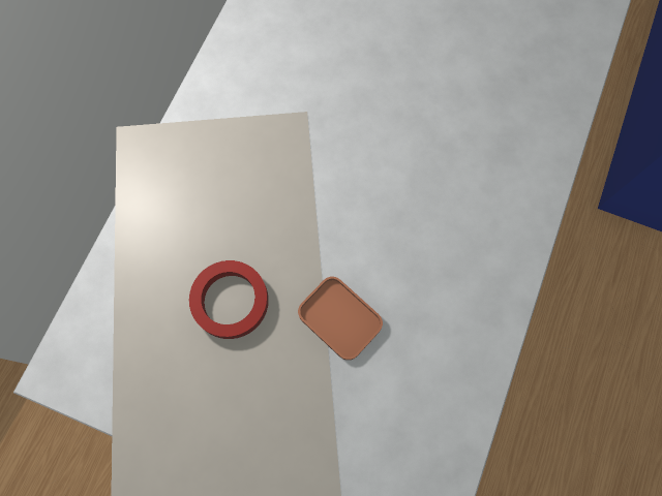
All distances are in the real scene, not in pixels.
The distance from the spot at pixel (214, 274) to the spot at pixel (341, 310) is 19cm.
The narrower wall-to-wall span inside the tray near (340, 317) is 7cm.
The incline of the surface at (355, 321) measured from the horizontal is 0 deg.
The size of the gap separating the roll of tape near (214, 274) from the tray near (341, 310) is 4cm.
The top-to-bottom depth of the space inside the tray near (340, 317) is 1cm.
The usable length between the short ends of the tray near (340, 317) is 10cm.
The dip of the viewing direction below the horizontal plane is 73 deg.
